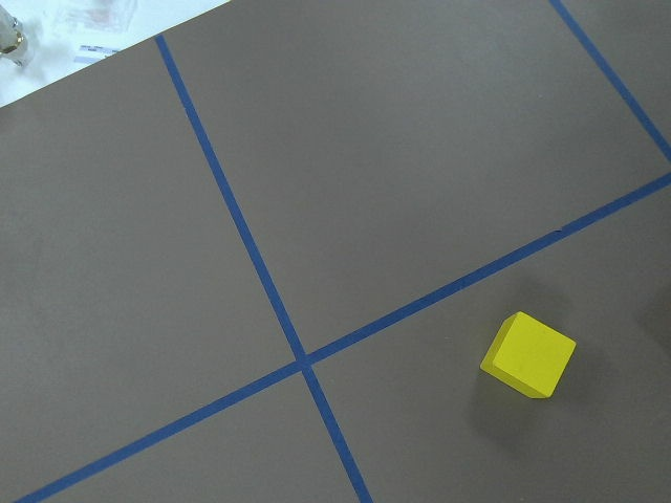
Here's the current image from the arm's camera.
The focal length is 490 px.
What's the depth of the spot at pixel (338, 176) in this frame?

49.0 cm

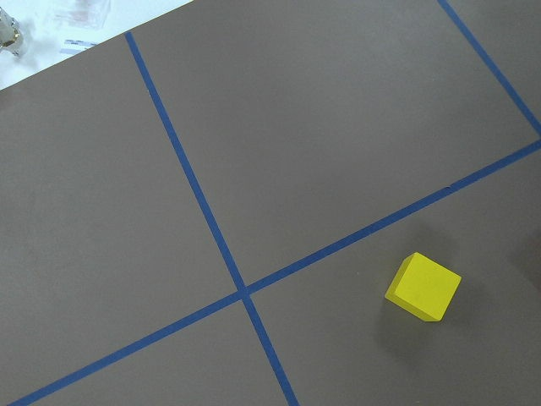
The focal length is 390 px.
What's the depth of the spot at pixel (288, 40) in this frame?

53.0 cm

